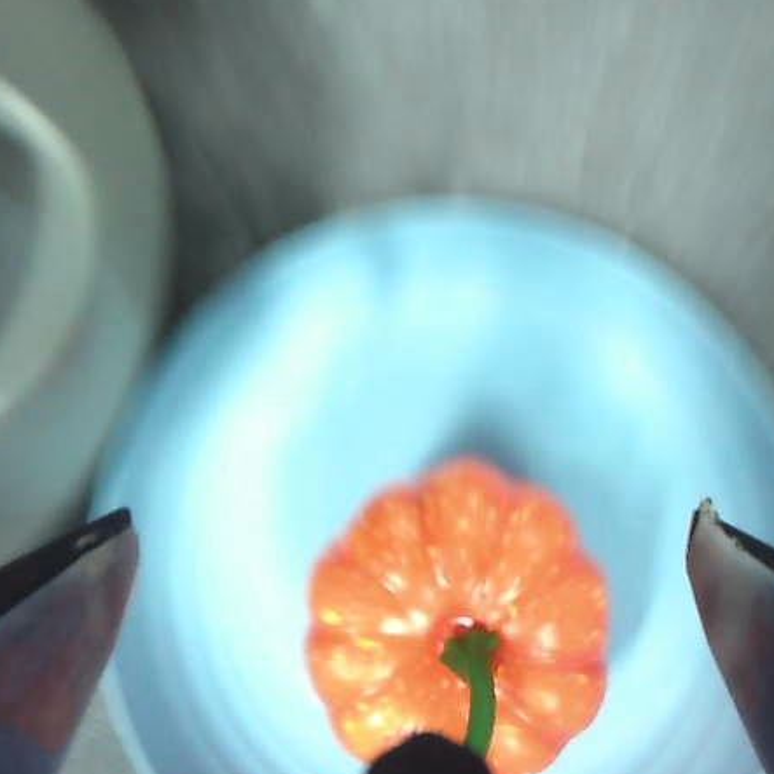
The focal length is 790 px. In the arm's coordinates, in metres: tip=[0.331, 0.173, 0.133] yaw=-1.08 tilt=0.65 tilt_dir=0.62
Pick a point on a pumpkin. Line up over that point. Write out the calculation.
Pumpkin: at (458, 617)
Spot straight below the gripper: (437, 552)
Error right in the picture ≈ 0.005 m
Error up in the picture ≈ -0.015 m
Picture right, in the arm's axes = (cos(yaw), sin(yaw)) = (cos(-1.08), sin(-1.08)) = (0.471, -0.882)
Picture up, in the arm's axes = (-sin(yaw), cos(yaw)) = (0.882, 0.471)
Move = error right * picture right + error up * picture up = 0.005 * (0.471, -0.882) + (-0.015) * (0.882, 0.471) = (-0.011, -0.011) m
New position = tip + move = (0.331, 0.173) + (-0.011, -0.011) = (0.320, 0.162) m
Distance to move = sqrt((-0.011)^2 + (-0.011)^2) = 0.016 m
Lined up before the move (within 0.02 m)? 0.016 < 0.02, so yes
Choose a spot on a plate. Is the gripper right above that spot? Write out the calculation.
Plate: at (420, 364)
Spot straight below the gripper: (437, 552)
Error right in the picture ≈ -0.009 m
Error up in the picture ≈ 0.064 m
Picture right, in the arm's axes = (cos(yaw), sin(yaw)) = (cos(-1.08), sin(-1.08)) = (0.471, -0.882)
Picture up, in the arm's axes = (-sin(yaw), cos(yaw)) = (0.882, 0.471)
Move = error right * picture right + error up * picture up = -0.009 * (0.471, -0.882) + 0.064 * (0.882, 0.471) = (0.052, 0.038) m
New position = tip + move = (0.331, 0.173) + (0.052, 0.038) = (0.383, 0.211) m
Distance to move = sqrt(0.052^2 + 0.038^2) = 0.064 m
Lined up (within 0.02 m)? 0.064 >= 0.02, so no
